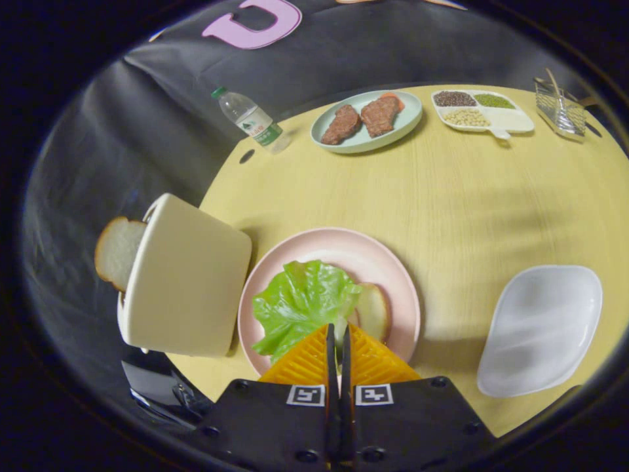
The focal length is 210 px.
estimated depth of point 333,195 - 294 mm
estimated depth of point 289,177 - 377 mm
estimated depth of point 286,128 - 523 mm
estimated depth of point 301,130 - 466 mm
